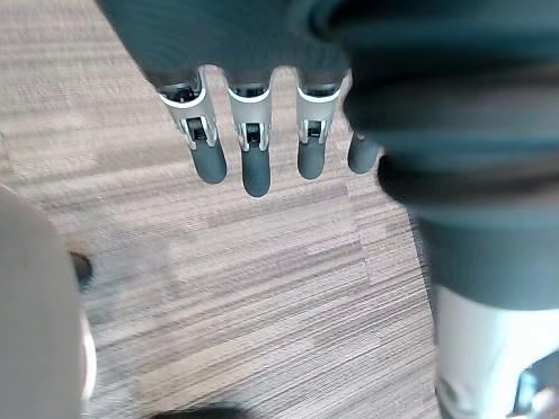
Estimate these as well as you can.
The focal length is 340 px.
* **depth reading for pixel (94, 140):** 48.7 cm
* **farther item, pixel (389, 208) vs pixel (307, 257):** pixel (389, 208)
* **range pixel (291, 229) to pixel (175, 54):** 54.0 cm
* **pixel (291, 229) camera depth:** 61.4 cm
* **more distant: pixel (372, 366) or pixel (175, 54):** pixel (372, 366)
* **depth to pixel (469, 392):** 6.2 cm
